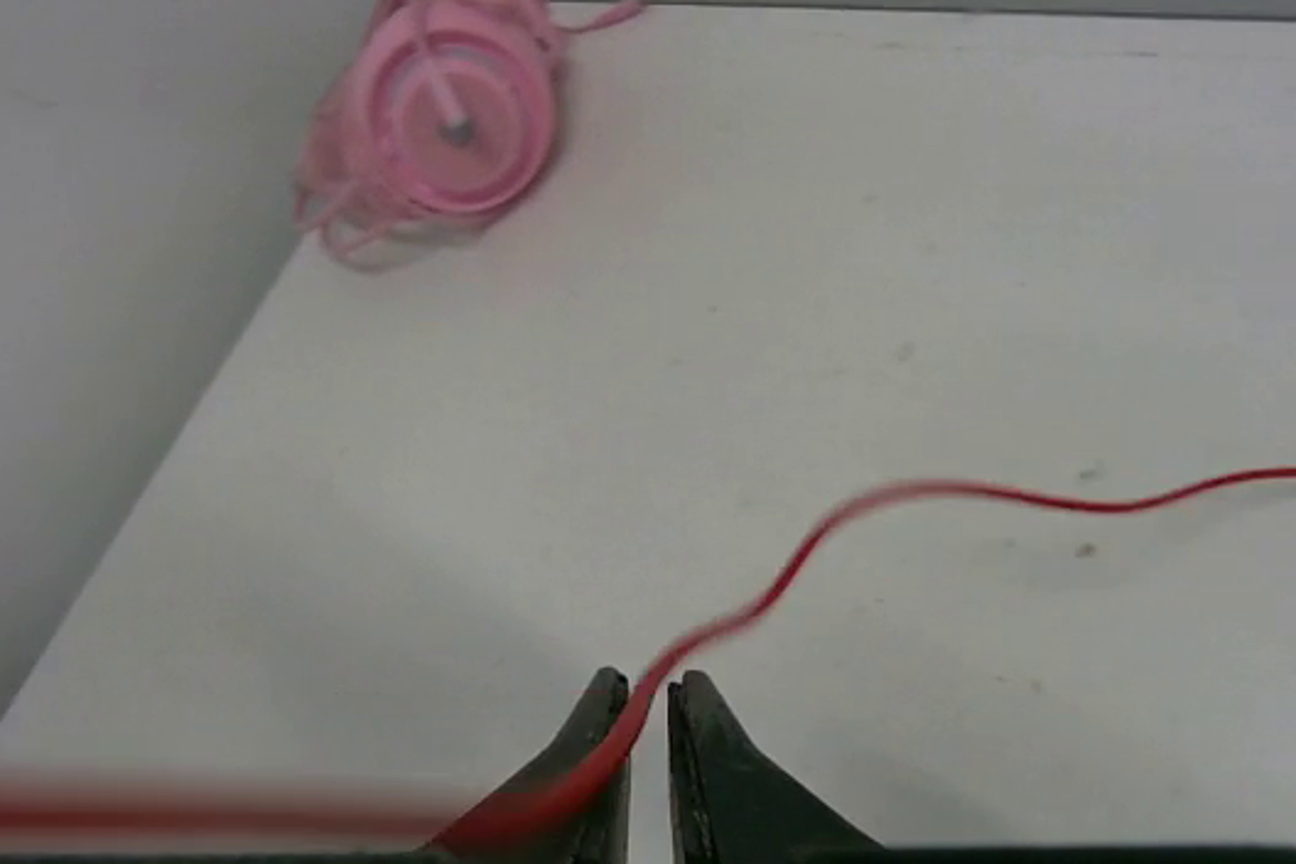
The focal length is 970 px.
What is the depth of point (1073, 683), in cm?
29.5
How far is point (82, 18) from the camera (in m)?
0.61
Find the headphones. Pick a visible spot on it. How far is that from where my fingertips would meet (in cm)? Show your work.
Where the fingertips would meet: at (647, 696), depth ≈ 14.9 cm
Headphones: at (433, 133), depth ≈ 48.8 cm
Forward = object depth - fingertip depth = 48.8 - 14.9 = 33.9 cm
Right of the fingertips ≈ -11.3 cm
Down from the fingertips ≈ -23.2 cm
Total distance = √(forward² + right² + down²) = √(33.9² + (-11.3)² + (-23.2)²) = 42.6 cm
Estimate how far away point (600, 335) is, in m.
0.47
